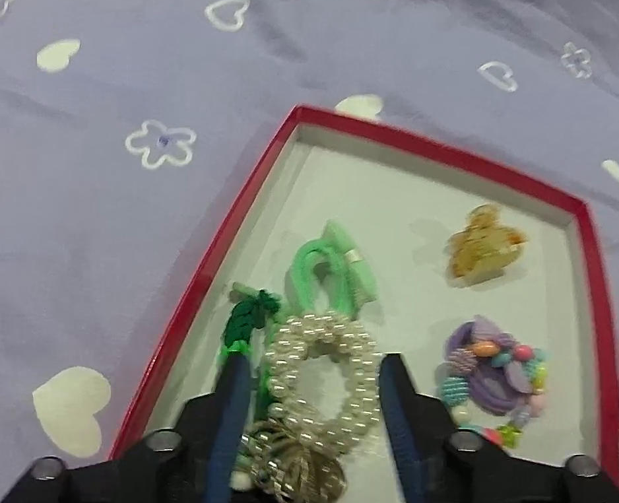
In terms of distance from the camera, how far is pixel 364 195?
24.5 centimetres

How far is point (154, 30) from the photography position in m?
0.276

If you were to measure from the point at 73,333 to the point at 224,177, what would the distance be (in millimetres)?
117

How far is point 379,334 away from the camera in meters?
0.192

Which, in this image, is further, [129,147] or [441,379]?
[129,147]

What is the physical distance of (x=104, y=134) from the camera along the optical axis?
220mm

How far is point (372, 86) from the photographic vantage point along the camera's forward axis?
295mm

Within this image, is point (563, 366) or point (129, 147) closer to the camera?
point (563, 366)

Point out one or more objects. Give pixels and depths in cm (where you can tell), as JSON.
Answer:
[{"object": "pearl bracelet", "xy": [317, 356]}, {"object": "red tray", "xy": [201, 283], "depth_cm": 17.3}, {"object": "bed", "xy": [135, 45], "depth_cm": 26.5}]

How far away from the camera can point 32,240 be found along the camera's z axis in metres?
0.176

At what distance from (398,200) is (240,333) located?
5.19 inches

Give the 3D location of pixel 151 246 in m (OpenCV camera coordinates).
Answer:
(-0.078, -0.003, 0.190)

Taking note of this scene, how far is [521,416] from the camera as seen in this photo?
16.6 cm

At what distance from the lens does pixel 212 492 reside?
69mm

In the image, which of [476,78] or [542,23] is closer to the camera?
[476,78]

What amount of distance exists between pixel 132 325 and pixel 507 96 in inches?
13.00

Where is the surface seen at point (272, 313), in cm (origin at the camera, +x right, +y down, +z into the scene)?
(-1.6, 2.7, 17.8)

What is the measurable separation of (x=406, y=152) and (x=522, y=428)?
0.592 feet
